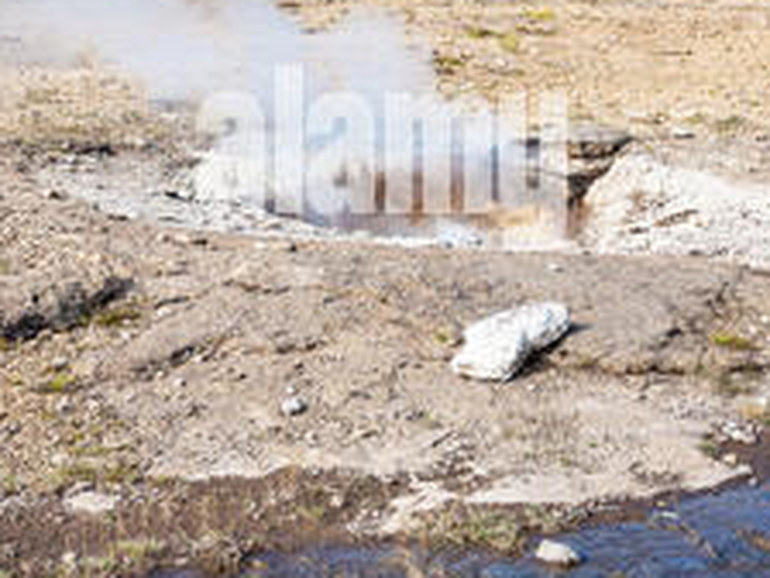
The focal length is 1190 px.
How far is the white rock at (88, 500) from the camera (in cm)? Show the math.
Endpoints: (63, 500), (119, 505)
True size ≈ 17.9 cm
Size in pixels = √((119 − 63)² + (505 − 500)²) = 56 px
Depth = focal length × true size ÷ size in pixels = 1190 × 17.9 ÷ 56 = 380.4 cm
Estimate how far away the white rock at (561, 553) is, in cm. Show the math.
Endpoints: (535, 547), (582, 559)
True size ≈ 14.2 cm
Size in pixels = √((582 − 535)² + (559 − 547)²) = 49 px
Depth = focal length × true size ÷ size in pixels = 1190 × 14.2 ÷ 49 = 344.9 cm
